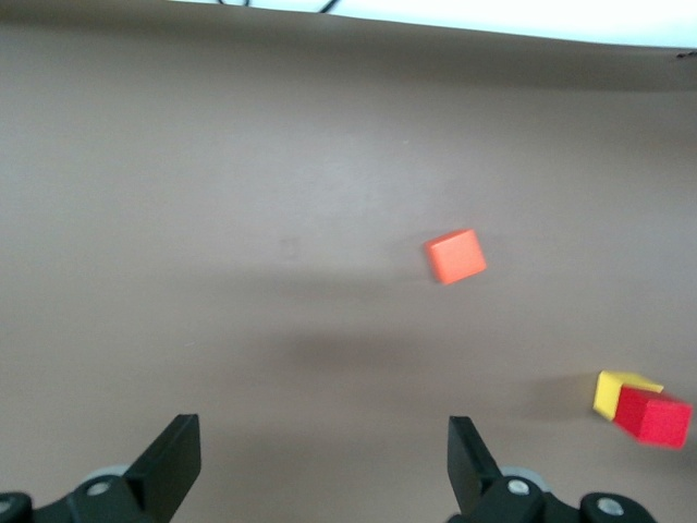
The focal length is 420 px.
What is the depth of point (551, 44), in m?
0.511
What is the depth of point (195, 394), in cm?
54.9
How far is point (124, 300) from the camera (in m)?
0.532
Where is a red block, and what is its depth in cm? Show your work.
Location: (655, 416)
Endpoints: (647, 444), (657, 392)
Apparent size = √((657 − 647)² + (444 − 392)²) = 53 px
Physical size ≈ 5.8 cm
Depth = focal length × physical size / apparent size = 420 × 5.8 / 53 = 46.0 cm
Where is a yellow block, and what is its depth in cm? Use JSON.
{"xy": [611, 381], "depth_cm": 53.0}
